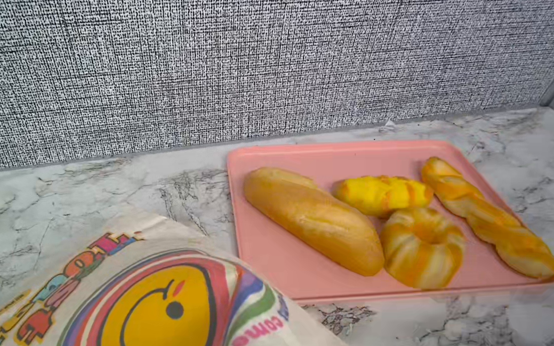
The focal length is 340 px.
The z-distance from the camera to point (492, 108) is 0.791 m.
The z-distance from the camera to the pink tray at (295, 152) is 0.578 m.
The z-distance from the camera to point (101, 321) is 0.115 m.
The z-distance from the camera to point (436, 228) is 0.432 m.
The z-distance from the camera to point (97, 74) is 0.477 m.
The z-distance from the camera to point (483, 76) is 0.736 m.
